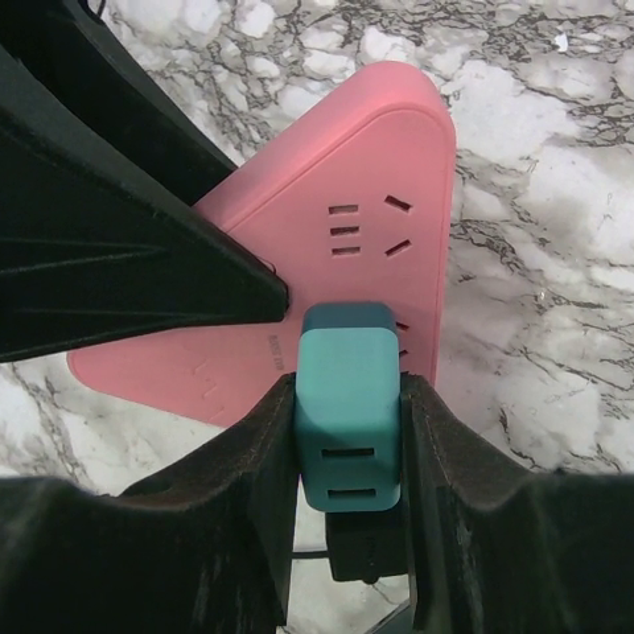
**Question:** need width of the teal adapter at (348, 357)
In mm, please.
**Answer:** ~24 mm

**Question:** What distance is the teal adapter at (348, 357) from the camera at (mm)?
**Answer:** ~130 mm

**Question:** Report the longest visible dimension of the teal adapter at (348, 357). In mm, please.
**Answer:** ~56 mm

